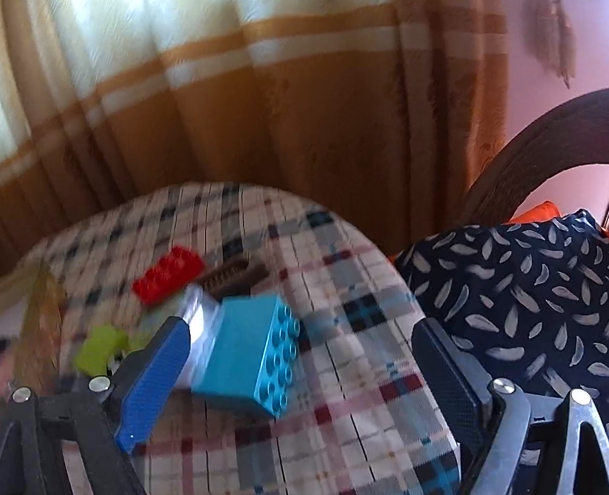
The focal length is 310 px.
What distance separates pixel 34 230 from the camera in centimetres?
70.4

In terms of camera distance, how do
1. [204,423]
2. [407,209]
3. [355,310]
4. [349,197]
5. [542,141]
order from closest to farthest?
[204,423] < [355,310] < [542,141] < [407,209] < [349,197]

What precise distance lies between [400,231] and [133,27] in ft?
1.958

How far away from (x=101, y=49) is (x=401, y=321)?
1.910ft

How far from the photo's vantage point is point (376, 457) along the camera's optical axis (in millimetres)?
115

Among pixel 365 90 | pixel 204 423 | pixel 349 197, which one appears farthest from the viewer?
pixel 349 197

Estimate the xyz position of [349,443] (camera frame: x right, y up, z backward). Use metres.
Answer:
(0.022, -0.093, -0.123)

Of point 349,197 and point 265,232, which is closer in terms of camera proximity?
point 265,232

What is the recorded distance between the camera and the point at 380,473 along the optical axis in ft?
0.355

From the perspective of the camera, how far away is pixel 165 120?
0.486 meters

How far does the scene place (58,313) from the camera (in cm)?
24.0

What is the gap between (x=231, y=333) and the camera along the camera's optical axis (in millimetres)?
158

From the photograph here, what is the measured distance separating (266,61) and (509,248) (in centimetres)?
37.6

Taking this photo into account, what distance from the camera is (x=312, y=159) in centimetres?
46.1

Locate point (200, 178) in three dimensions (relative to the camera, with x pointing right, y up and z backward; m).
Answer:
(-0.200, 0.131, -0.558)

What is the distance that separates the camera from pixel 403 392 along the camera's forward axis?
0.449 feet

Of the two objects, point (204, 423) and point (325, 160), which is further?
point (325, 160)

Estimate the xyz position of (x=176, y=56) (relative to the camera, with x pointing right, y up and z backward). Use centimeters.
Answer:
(-19.0, 28.1, -36.4)

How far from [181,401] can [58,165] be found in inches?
25.17

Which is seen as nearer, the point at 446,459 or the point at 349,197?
the point at 446,459

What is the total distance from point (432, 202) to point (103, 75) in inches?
23.04

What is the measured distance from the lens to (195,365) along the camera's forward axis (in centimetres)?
13.8
